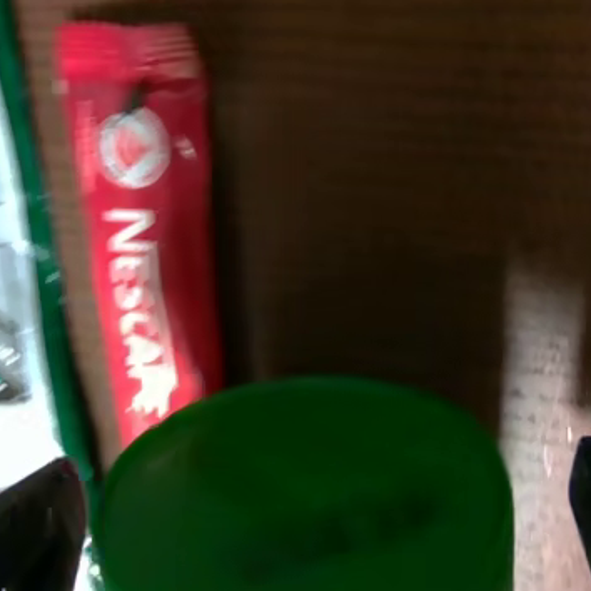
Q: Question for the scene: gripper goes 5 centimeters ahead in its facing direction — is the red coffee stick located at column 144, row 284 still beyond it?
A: No
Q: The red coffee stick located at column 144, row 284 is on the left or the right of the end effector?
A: Left
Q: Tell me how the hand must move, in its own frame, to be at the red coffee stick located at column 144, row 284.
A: 3.5 centimeters left, 2.8 centimeters up, 3.0 centimeters forward
